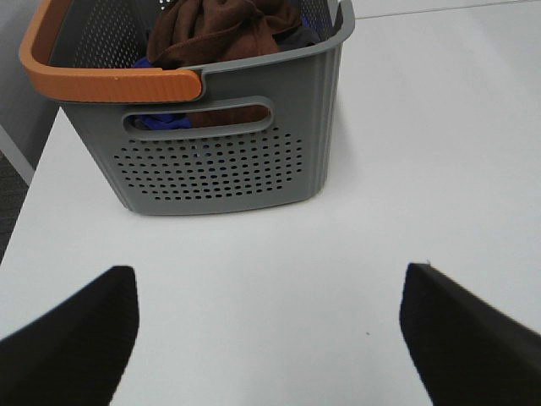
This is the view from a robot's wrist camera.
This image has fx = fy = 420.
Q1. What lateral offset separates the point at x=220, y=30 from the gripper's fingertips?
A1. About 4.3 centimetres to the left, I think.

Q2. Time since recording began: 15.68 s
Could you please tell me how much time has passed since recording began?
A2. 15.68 s

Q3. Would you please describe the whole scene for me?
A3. A grey plastic basket with a perforated side and an orange handle stands on a plain white surface, holding brown and blue fabric. Two dark gripper fingers reach in from the lower corners of the view. The surface between them and the basket is mostly empty.

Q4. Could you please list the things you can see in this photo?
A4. Basket, fabric items, white surface, dark gripper fingers

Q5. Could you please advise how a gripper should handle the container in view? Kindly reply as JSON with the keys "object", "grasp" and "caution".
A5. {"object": "laundry basket", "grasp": "hold it by the handle or the rim", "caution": "keep it level so the contents do not spill out"}

